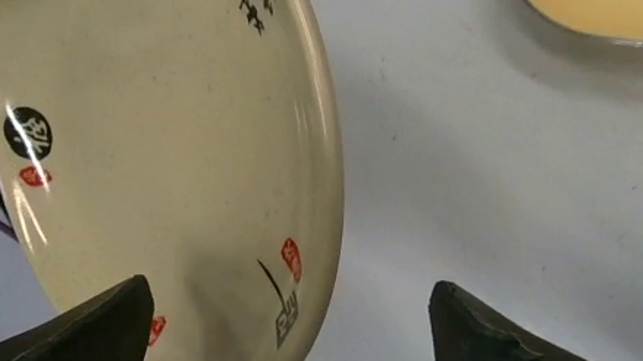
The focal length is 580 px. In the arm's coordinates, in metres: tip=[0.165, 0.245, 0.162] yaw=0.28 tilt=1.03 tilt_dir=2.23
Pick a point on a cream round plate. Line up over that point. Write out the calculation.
Cream round plate: pixel (156, 87)
Where the gripper would land: (290, 291)
Offset right in the image ≈ -0.035 m
Offset up in the image ≈ 0.055 m
Image right, in the arm's axes = (cos(yaw), sin(yaw)) = (cos(0.28), sin(0.28)) = (0.961, 0.276)
Image up, in the arm's axes = (-sin(yaw), cos(yaw)) = (-0.276, 0.961)
Move = offset right × image right + offset up × image up = -0.035 × (0.961, 0.276) + 0.055 × (-0.276, 0.961) = (-0.049, 0.043) m
Target = tip + move = (0.165, 0.245) + (-0.049, 0.043) = (0.116, 0.288) m
Length of the move = √((-0.049)² + 0.043²) = 0.065 m
Lined up already (within 0.02 m)? 0.065 ≥ 0.02, so no
